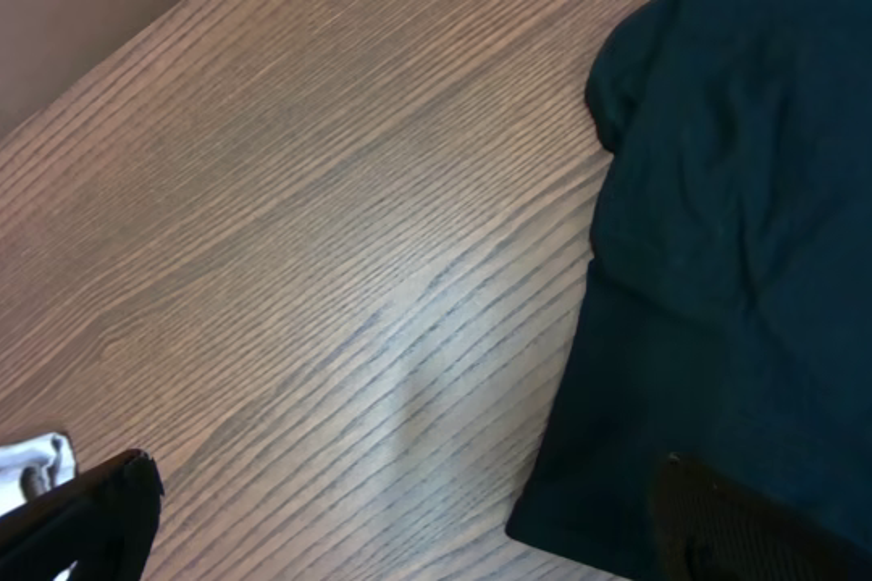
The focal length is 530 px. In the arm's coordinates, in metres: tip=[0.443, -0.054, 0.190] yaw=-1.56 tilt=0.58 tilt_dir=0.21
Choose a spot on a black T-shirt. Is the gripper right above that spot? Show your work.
Black T-shirt: at (748, 365)
Going straight down, the gripper lands at: (452, 400)
Offset right in the image ≈ 0.149 m
Offset up in the image ≈ 0.019 m
Image right, in the arm's axes = (cos(yaw), sin(yaw)) = (cos(-1.56), sin(-1.56)) = (0.011, -1.000)
Image up, in the arm's axes = (-sin(yaw), cos(yaw)) = (1.000, 0.011)
Move = offset right × image right + offset up × image up = 0.149 × (0.011, -1.000) + 0.019 × (1.000, 0.011) = (0.021, -0.149) m
Target = tip + move = (0.443, -0.054) + (0.021, -0.149) = (0.464, -0.203) m
Distance to move = √(0.021² + (-0.149)²) = 0.150 m
Lined up (within 0.02 m)? 0.150 ≥ 0.02, so no
